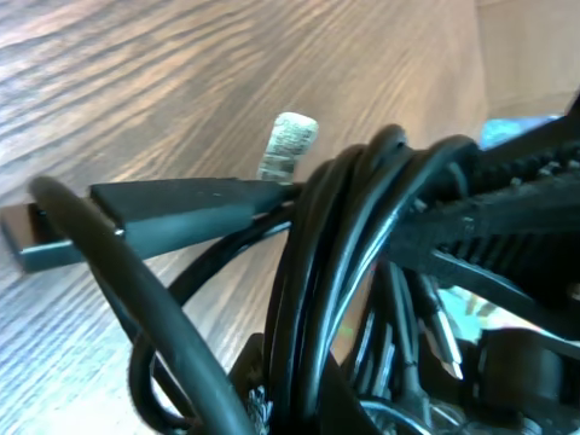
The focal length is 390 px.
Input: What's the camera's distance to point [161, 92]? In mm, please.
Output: 199 millimeters
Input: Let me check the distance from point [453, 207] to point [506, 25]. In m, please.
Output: 0.695 meters
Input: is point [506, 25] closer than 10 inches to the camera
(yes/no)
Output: no
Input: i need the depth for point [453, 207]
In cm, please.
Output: 11.0 centimeters
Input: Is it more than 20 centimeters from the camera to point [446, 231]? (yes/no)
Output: no
